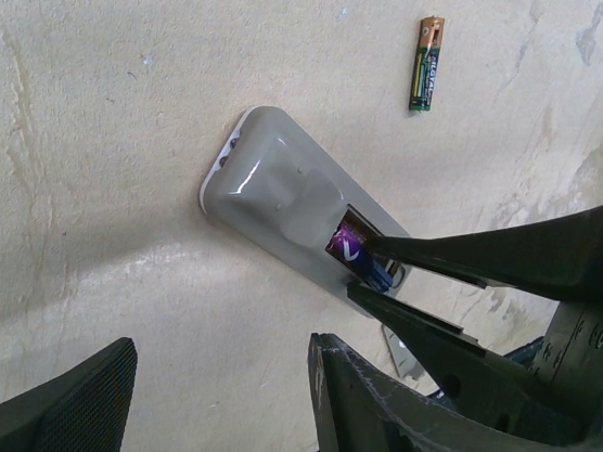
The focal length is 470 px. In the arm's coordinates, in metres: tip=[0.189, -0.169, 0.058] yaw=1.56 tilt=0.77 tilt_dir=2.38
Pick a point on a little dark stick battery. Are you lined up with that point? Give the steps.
Little dark stick battery: at (433, 24)
Spot straight below the gripper: (163, 291)
Gap right in the image: about 0.137 m
Gap up in the image: about 0.110 m
Image right, in the arm's axes = (cos(yaw), sin(yaw)) = (cos(1.56), sin(1.56)) = (0.011, 1.000)
Image up, in the arm's axes = (-sin(yaw), cos(yaw)) = (-1.000, 0.011)
Move = gap right * image right + gap up * image up = 0.137 * (0.011, 1.000) + 0.110 * (-1.000, 0.011) = (-0.108, 0.138) m
New position = tip + move = (0.189, -0.169) + (-0.108, 0.138) = (0.081, -0.031) m
Length of the move = sqrt((-0.108)^2 + 0.138^2) = 0.175 m
Lined up (within 0.02 m)? 0.175 >= 0.02, so no
